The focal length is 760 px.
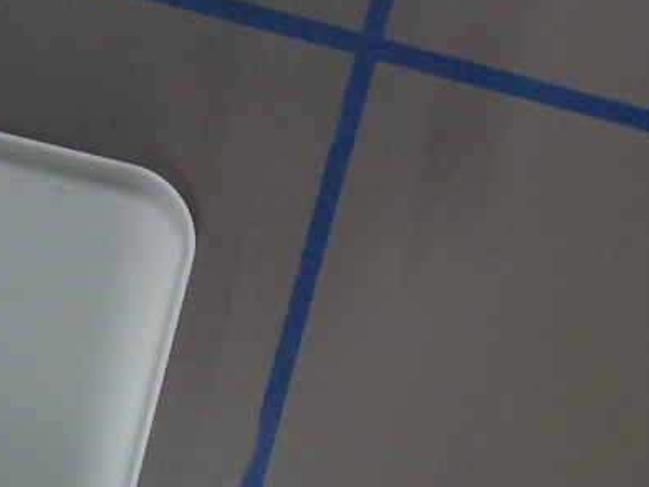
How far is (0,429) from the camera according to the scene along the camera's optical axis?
33.3cm

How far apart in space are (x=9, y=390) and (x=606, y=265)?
0.286 metres

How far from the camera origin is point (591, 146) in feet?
1.236

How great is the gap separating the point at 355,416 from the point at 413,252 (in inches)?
3.23

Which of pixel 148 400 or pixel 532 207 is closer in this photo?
pixel 148 400

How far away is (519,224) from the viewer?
37.2 centimetres

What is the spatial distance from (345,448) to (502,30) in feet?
0.681

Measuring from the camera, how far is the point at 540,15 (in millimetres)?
372

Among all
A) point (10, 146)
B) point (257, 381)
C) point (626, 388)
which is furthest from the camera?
point (626, 388)

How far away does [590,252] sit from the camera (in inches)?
14.86

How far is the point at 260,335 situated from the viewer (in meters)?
0.354

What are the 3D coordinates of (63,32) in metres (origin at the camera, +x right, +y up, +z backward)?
(-0.117, 0.094, -0.339)

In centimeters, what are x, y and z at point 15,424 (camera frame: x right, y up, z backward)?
(-14.1, -8.3, -33.4)

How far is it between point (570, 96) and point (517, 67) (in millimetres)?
29

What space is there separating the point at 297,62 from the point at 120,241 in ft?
0.376

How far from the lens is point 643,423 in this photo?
0.383 meters

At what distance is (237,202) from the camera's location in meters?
0.352

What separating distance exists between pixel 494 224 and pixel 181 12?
6.85 inches

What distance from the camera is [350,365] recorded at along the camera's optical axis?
36.1 centimetres

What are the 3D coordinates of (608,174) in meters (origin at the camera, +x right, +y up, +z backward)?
(0.133, 0.032, -0.378)

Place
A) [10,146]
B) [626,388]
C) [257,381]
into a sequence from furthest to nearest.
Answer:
[626,388] > [257,381] > [10,146]

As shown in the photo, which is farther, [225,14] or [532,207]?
[532,207]
